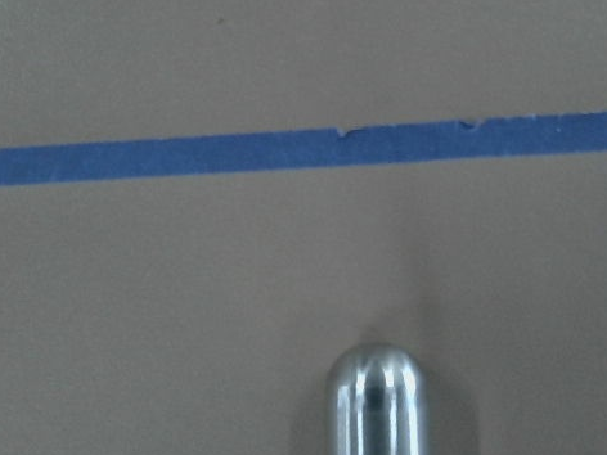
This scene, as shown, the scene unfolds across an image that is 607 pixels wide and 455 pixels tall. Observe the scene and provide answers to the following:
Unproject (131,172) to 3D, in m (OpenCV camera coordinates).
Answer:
(-0.044, -0.014, 0.159)

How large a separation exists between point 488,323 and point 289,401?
0.05 meters

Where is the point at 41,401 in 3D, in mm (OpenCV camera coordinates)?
(-69, 46, 159)

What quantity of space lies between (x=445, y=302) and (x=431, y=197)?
27mm

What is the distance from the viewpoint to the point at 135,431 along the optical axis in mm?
156

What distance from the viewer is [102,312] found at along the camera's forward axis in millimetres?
158

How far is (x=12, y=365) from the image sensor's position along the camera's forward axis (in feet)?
0.53

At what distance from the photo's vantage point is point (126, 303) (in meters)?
0.16

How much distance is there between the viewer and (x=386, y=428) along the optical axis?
134 mm

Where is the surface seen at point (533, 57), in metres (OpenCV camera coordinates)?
(0.057, -0.043, 0.149)

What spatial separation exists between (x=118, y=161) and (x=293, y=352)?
0.07 metres

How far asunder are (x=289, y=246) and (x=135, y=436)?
0.210ft

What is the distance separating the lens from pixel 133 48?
16.0 cm

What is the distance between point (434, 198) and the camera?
15.0cm

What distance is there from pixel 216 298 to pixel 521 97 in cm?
9.3

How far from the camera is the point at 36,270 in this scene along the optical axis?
0.16 meters

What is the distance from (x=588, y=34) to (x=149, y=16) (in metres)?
0.11

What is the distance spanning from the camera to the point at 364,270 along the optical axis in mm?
152
